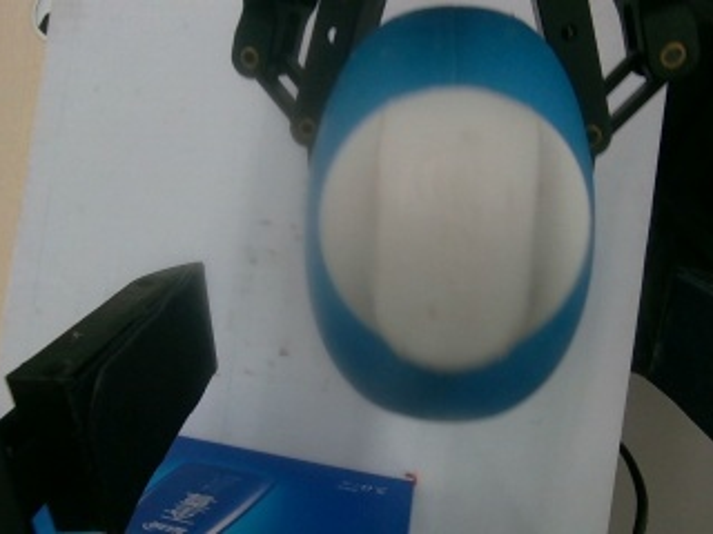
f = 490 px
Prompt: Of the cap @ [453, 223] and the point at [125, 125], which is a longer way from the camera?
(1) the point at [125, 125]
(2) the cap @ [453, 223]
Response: 1

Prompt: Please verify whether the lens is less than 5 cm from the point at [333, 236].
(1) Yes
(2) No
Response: 2

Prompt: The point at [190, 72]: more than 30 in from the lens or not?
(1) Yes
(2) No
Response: 2

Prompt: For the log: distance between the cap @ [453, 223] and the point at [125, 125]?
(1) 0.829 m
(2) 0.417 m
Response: 2

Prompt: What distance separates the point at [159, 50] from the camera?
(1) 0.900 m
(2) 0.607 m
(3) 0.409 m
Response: 3

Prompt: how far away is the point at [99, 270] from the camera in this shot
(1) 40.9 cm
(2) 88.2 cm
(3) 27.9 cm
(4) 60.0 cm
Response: 1

